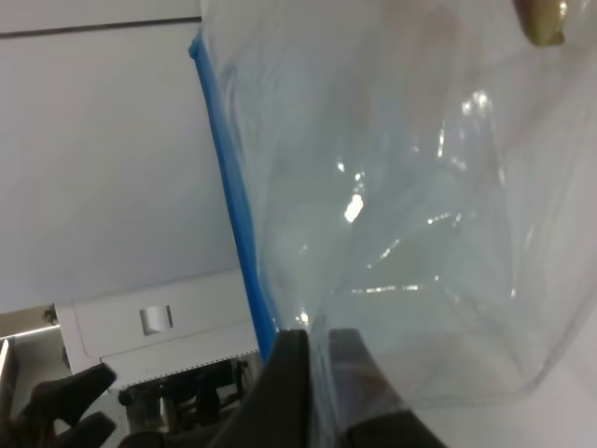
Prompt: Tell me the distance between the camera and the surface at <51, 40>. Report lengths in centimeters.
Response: 66.5 centimeters.

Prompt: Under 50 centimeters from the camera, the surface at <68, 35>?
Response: No.

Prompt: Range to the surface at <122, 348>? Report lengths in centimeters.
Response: 149.1 centimeters.

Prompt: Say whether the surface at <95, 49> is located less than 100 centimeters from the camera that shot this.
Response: Yes.

